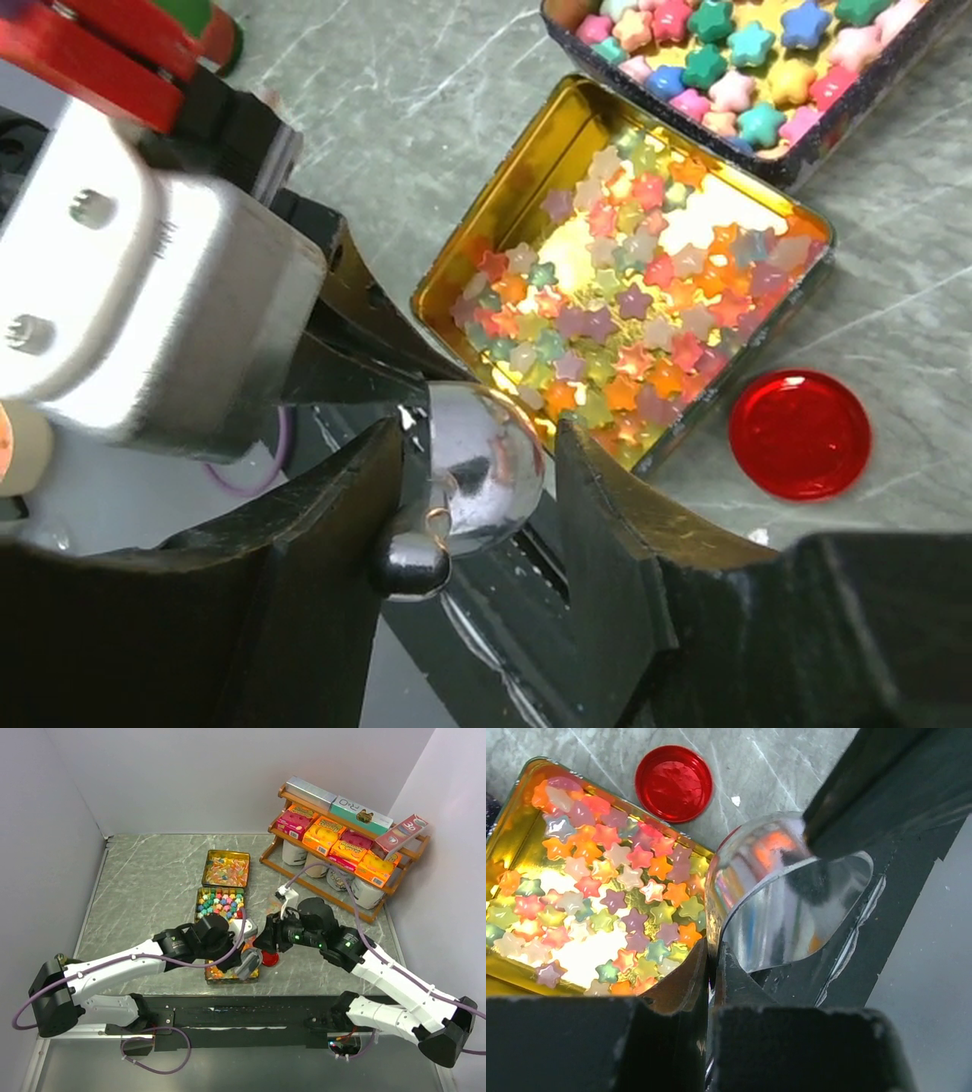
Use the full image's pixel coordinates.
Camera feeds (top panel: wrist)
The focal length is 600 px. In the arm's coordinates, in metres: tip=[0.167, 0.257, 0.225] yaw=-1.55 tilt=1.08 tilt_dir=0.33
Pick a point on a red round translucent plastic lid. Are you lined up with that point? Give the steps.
Red round translucent plastic lid: at (799, 434)
Where the gripper would land if it went straight down: (658, 433)
Error right in the image ≈ 0.059 m
Error up in the image ≈ 0.000 m
Image right, in the arm's axes = (cos(yaw), sin(yaw)) = (cos(-1.55), sin(-1.55)) = (0.021, -1.000)
Image up, in the arm's axes = (-sin(yaw), cos(yaw)) = (1.000, 0.021)
Move = error right × image right + error up × image up = 0.059 × (0.021, -1.000) + 0.000 × (1.000, 0.021) = (0.001, -0.059) m
New position = tip + move = (0.167, 0.257) + (0.001, -0.059) = (0.168, 0.198) m
Distance to move = √(0.001² + (-0.059)²) = 0.059 m
Lined up (within 0.02 m)? 0.059 ≥ 0.02, so no
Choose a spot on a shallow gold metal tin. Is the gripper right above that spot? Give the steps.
Shallow gold metal tin: at (483, 213)
Where the gripper would land if it went straight down: (658, 433)
Error right in the image ≈ -0.103 m
Error up in the image ≈ 0.132 m
Image right, in the arm's axes = (cos(yaw), sin(yaw)) = (cos(-1.55), sin(-1.55)) = (0.021, -1.000)
Image up, in the arm's axes = (-sin(yaw), cos(yaw)) = (1.000, 0.021)
Move = error right × image right + error up × image up = -0.103 × (0.021, -1.000) + 0.132 × (1.000, 0.021) = (0.130, 0.106) m
New position = tip + move = (0.167, 0.257) + (0.130, 0.106) = (0.297, 0.363) m
Distance to move = √(0.130² + 0.106²) = 0.168 m
Lined up (within 0.02 m)? 0.168 ≥ 0.02, so no
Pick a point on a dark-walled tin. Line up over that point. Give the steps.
Dark-walled tin: at (684, 129)
Where the gripper would land if it went straight down: (658, 433)
Error right in the image ≈ 0.016 m
Error up in the image ≈ 0.155 m
Image right, in the arm's axes = (cos(yaw), sin(yaw)) = (cos(-1.55), sin(-1.55)) = (0.021, -1.000)
Image up, in the arm's axes = (-sin(yaw), cos(yaw)) = (1.000, 0.021)
Move = error right × image right + error up × image up = 0.016 × (0.021, -1.000) + 0.155 × (1.000, 0.021) = (0.155, -0.013) m
New position = tip + move = (0.167, 0.257) + (0.155, -0.013) = (0.322, 0.244) m
Distance to move = √(0.155² + (-0.013)²) = 0.156 m
Lined up already (within 0.02 m)? 0.156 ≥ 0.02, so no
